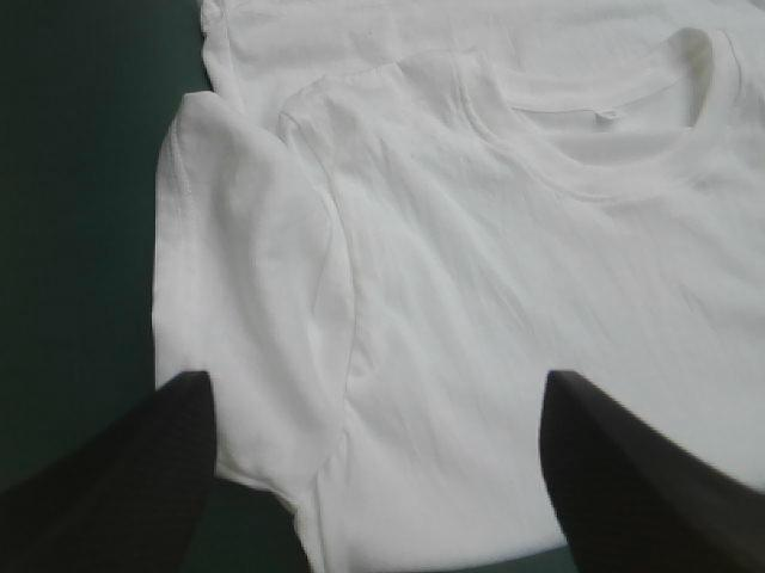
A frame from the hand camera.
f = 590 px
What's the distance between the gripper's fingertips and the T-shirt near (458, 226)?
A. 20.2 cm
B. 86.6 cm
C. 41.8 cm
A
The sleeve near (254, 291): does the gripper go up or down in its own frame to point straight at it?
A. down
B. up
A
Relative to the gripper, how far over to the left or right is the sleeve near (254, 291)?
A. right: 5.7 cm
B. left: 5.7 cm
B
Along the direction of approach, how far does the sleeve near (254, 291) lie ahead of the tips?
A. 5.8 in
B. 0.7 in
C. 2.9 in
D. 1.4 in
A
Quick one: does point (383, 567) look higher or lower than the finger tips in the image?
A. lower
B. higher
A
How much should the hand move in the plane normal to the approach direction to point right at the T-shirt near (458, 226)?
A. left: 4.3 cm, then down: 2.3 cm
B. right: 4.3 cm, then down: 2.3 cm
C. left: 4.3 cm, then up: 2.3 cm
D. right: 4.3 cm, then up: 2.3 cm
B
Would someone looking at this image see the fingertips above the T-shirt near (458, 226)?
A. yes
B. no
B
